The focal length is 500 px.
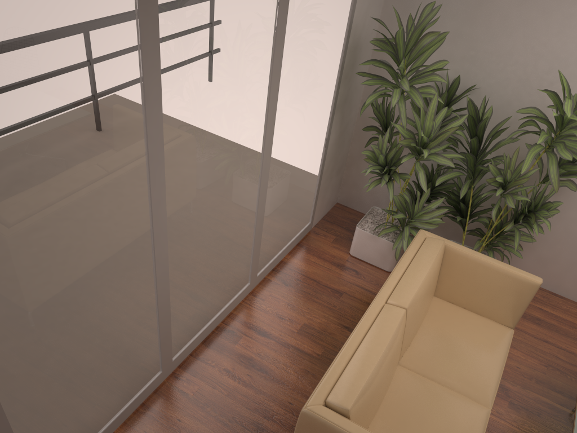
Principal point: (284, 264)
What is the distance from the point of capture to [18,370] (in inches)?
79.2

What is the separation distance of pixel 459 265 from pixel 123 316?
7.32 ft

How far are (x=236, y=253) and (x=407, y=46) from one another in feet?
5.89

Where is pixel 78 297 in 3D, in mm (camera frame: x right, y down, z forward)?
(-891, 140, 2142)

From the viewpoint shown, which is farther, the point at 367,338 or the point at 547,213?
the point at 547,213

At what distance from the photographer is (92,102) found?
1768 millimetres

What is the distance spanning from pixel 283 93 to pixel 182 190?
99 cm

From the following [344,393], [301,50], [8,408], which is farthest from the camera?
[301,50]

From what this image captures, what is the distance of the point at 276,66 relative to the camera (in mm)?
2805

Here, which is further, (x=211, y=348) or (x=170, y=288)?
(x=211, y=348)

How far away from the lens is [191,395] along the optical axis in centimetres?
319

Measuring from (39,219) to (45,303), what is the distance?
0.39m

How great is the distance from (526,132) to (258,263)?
2044 millimetres

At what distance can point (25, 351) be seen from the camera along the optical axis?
6.55 feet

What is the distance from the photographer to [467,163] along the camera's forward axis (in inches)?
142

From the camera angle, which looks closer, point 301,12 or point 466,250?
point 301,12

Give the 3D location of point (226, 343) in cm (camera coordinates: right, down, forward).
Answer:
(-42, 56, 355)

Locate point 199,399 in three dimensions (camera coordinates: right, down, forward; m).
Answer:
(-0.55, 0.86, 3.18)

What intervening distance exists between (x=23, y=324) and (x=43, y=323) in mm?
102

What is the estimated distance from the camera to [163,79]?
6.70 ft

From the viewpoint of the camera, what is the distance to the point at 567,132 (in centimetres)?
312

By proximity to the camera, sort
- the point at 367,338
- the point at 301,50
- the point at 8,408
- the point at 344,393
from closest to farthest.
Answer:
the point at 8,408 → the point at 344,393 → the point at 367,338 → the point at 301,50

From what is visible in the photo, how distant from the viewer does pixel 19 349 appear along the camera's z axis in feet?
6.44
